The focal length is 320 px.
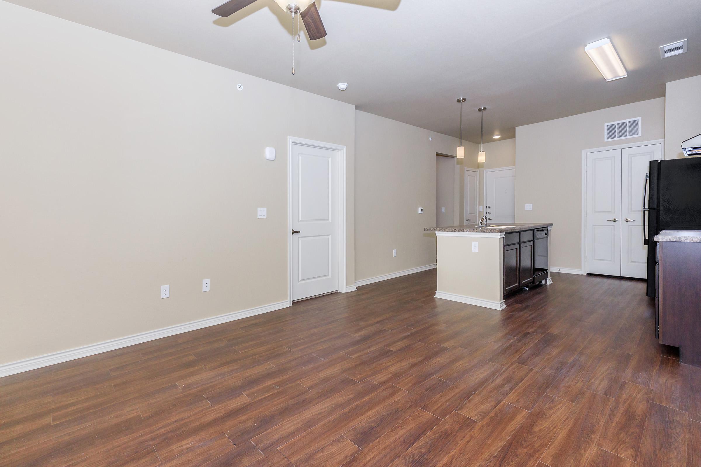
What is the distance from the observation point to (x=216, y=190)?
3.42 meters

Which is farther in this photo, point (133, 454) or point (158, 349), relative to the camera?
point (158, 349)

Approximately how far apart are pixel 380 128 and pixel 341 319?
3314 millimetres

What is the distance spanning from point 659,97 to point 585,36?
9.41ft

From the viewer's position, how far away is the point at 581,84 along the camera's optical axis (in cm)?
409

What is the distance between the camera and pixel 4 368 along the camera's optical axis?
2379 mm

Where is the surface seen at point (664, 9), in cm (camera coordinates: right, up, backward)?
(252, 180, -260)

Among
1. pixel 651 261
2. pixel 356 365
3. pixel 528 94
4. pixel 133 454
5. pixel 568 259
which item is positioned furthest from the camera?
pixel 568 259

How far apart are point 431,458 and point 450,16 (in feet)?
10.0

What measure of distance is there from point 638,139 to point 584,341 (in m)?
4.00

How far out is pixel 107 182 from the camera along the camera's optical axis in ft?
9.19

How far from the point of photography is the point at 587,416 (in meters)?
1.78

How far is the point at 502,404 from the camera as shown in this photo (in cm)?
190

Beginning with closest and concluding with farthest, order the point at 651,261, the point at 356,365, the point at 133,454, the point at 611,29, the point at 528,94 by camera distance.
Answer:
the point at 133,454
the point at 356,365
the point at 611,29
the point at 651,261
the point at 528,94

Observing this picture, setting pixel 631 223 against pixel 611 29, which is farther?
pixel 631 223

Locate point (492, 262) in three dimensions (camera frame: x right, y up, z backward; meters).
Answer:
(1.65, -0.34, -3.75)

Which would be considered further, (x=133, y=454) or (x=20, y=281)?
(x=20, y=281)

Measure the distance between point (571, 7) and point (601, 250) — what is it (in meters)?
4.28

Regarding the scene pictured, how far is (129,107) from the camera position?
2.90 meters

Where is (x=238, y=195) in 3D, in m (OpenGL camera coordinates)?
(-1.24, 0.42, -3.59)

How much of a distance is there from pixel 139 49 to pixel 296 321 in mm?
2981

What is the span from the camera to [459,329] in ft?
10.3

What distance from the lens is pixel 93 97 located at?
2.73 metres
